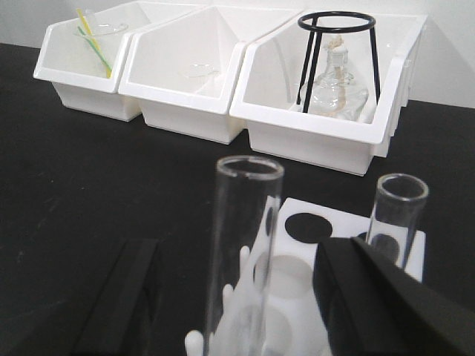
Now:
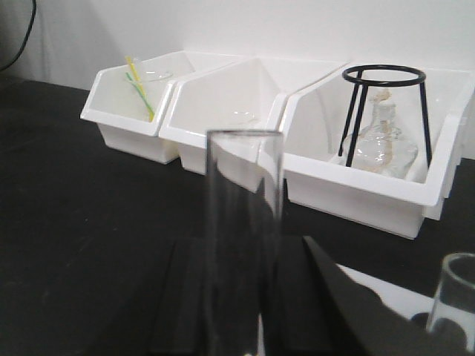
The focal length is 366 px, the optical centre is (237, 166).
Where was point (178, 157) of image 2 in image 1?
[140, 114]
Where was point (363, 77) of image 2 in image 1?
[318, 24]
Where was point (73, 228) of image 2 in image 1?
[41, 188]
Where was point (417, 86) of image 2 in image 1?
[367, 31]
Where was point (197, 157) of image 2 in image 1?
[159, 112]
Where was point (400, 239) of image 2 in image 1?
[351, 176]
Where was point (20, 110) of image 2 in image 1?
out of view
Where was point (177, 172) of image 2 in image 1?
[141, 129]
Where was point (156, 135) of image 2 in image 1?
[115, 92]
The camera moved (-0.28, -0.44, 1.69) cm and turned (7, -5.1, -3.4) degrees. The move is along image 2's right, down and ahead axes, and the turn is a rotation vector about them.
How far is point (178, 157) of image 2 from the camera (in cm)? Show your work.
Match in image 1: (140, 114)
Lens distortion: small
Corrected for the turn = (140, 114) rotated by (-7, 5.1, 3.4) degrees = (177, 155)
Shift in y = 155 - 157 = -2 px, too small to triangulate
Depth: about 52.8 cm
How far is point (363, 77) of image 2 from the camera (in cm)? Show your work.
Match in image 1: (318, 24)
Lens distortion: small
Corrected for the turn = (318, 24) rotated by (-7, 5.1, 3.4) degrees = (356, 76)
Shift in x = 356 - 363 = -7 px, too small to triangulate
Depth: about 43.5 cm
